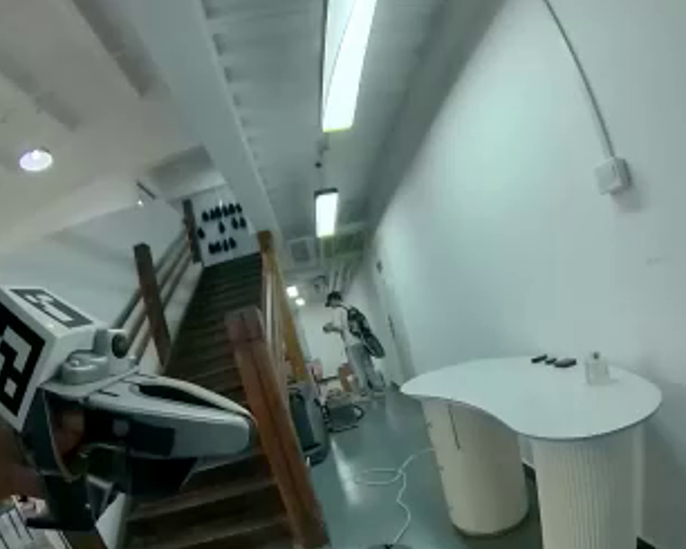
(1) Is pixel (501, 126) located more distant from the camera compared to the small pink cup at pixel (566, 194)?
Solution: This image doesn't seem to have a small pink cup in it.
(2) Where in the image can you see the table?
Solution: (543, 404)
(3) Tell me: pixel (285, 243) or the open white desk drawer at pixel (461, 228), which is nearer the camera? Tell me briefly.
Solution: I can't find the open white desk drawer in this picture.
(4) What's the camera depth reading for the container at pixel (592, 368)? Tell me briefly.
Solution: The container at pixel (592, 368) lies at roughly 77 centimeters from the camera.
